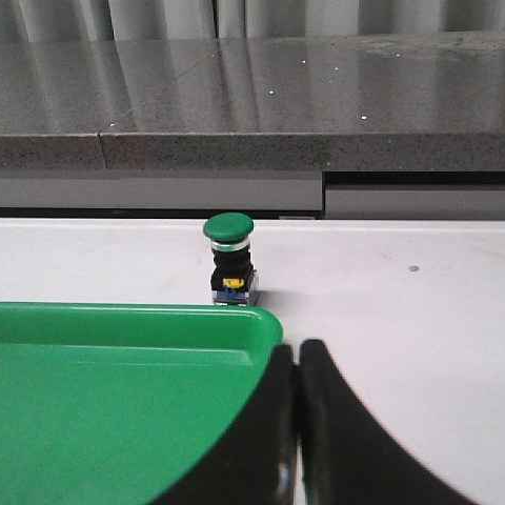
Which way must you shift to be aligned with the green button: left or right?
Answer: left
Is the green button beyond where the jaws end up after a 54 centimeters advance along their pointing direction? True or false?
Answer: False.
